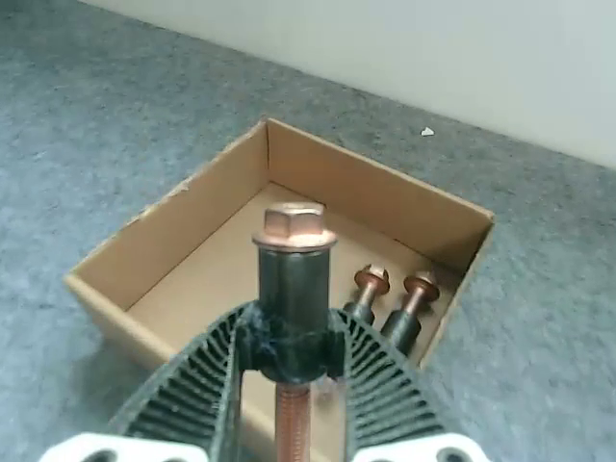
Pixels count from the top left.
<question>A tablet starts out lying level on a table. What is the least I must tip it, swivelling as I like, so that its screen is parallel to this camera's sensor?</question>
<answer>42 deg</answer>
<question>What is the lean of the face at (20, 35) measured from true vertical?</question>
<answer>90 deg</answer>
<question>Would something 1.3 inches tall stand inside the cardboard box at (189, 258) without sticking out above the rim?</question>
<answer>Yes</answer>
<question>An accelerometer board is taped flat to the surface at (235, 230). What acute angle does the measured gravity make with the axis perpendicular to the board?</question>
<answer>2 deg</answer>
